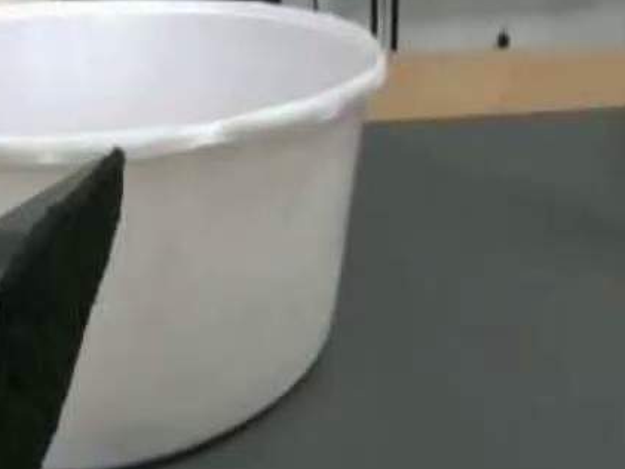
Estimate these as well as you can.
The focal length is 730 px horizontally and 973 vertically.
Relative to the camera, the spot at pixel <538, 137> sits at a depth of 57cm.
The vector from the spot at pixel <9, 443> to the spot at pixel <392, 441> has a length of 19cm.
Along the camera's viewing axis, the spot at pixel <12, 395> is 10cm out.
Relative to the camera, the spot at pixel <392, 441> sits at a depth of 27cm.
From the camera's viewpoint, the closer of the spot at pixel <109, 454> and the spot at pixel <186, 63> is the spot at pixel <109, 454>.
